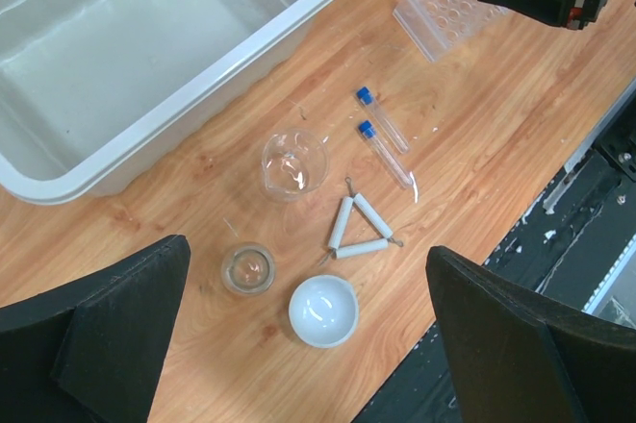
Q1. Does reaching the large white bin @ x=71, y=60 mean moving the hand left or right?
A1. Left.

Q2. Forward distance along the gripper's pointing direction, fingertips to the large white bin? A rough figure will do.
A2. 27 centimeters.

